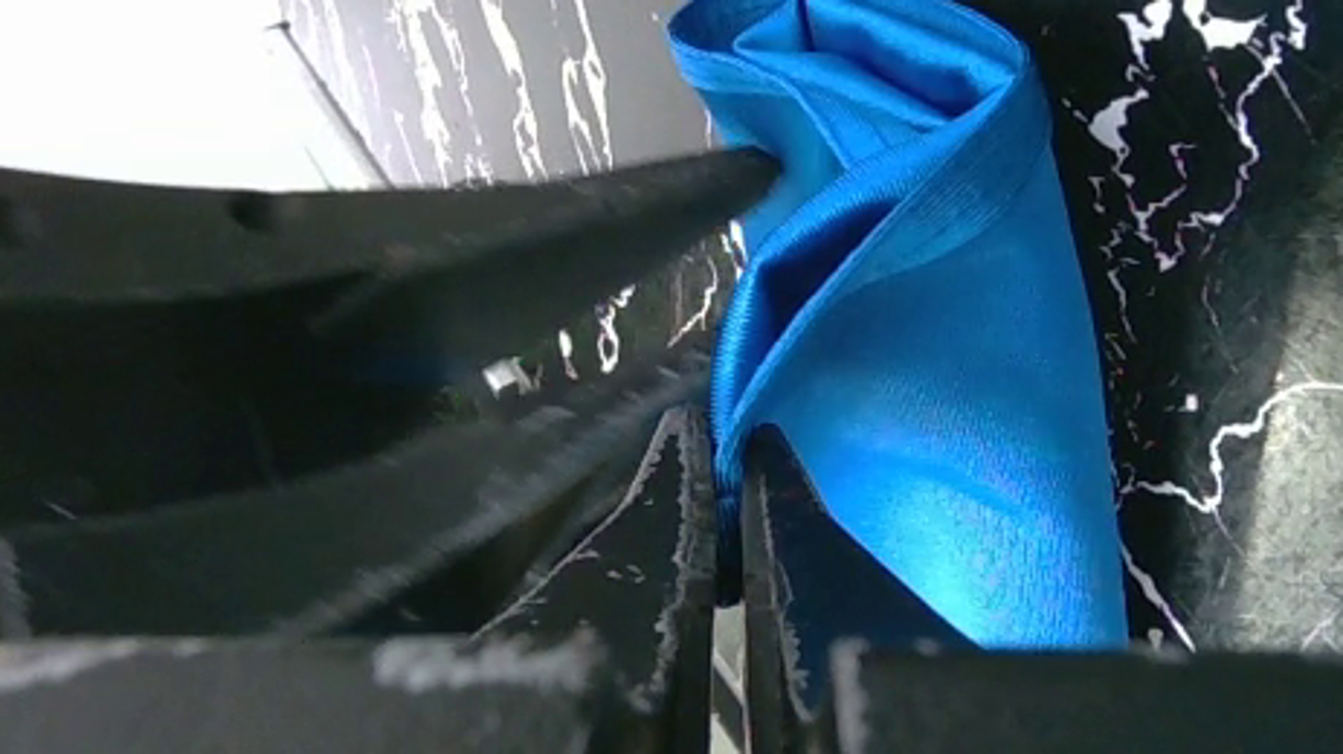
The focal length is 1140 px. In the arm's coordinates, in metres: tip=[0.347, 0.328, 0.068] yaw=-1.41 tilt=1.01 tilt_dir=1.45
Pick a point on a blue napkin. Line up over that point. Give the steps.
Blue napkin: pixel (912, 332)
Spot straight below the gripper: (837, 384)
Gap right in the image ≈ 0.004 m
Gap up in the image ≈ 0.008 m
Image right, in the arm's axes = (cos(yaw), sin(yaw)) = (cos(-1.41), sin(-1.41)) = (0.160, -0.987)
Image up, in the arm's axes = (-sin(yaw), cos(yaw)) = (0.987, 0.160)
Move = gap right * image right + gap up * image up = 0.004 * (0.160, -0.987) + 0.008 * (0.987, 0.160) = (0.009, -0.003) m
New position = tip + move = (0.347, 0.328) + (0.009, -0.003) = (0.356, 0.325) m
Distance to move = sqrt(0.009^2 + (-0.003)^2) = 0.009 m
Already lined up (within 0.02 m)? 0.009 < 0.02, so yes
